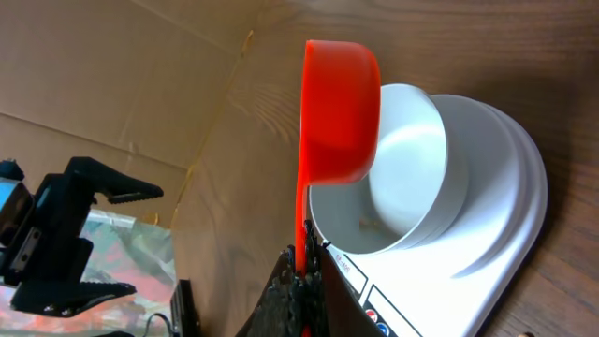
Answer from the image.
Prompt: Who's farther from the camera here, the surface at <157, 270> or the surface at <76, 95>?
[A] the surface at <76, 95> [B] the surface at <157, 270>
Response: [B]

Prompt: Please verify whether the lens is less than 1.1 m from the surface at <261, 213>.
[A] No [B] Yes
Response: [B]

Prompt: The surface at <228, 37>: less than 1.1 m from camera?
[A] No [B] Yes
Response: [B]

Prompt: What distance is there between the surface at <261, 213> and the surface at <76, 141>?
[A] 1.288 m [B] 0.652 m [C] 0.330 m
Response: [B]

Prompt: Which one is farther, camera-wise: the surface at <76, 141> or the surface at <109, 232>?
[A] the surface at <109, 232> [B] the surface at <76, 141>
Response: [A]

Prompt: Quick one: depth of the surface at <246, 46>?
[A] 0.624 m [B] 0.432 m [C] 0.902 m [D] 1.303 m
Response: [C]

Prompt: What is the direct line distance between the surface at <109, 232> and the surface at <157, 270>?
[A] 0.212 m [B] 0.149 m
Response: [A]

